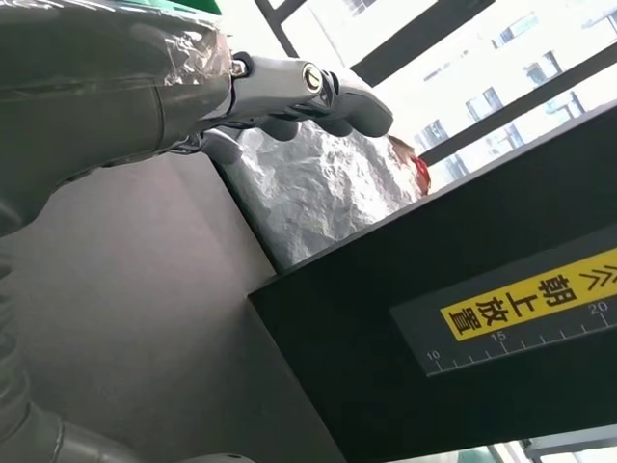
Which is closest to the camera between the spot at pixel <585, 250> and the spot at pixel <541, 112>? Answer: the spot at pixel <585, 250>
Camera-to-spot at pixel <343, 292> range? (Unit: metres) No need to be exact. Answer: 0.26 m
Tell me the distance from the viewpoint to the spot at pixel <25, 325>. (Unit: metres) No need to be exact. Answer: 0.16 m
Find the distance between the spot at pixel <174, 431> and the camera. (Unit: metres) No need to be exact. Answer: 0.20 m
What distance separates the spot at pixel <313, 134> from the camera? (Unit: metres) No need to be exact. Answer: 0.40 m
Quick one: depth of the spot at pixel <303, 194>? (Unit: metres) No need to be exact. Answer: 0.37 m
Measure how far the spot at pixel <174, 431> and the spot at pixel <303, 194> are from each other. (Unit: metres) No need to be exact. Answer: 0.22 m
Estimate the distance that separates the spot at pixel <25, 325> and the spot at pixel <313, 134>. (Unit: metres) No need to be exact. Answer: 0.30 m
